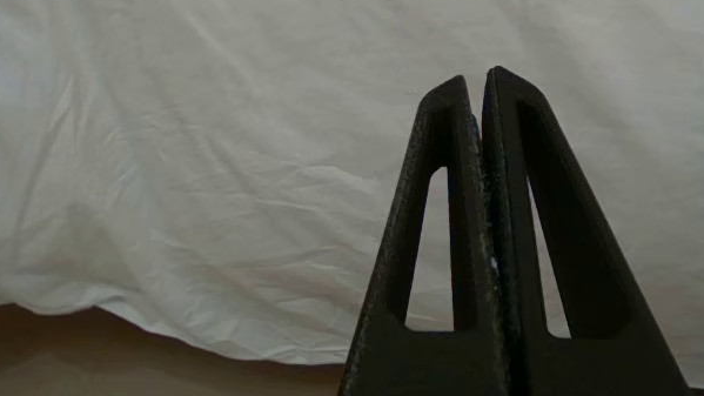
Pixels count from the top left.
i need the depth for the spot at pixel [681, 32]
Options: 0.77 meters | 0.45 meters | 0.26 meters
0.45 meters
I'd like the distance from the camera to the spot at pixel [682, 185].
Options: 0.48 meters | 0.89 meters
0.48 meters
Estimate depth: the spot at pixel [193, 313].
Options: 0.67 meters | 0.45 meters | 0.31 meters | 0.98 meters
0.67 meters
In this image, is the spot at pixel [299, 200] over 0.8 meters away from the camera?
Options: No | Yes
No
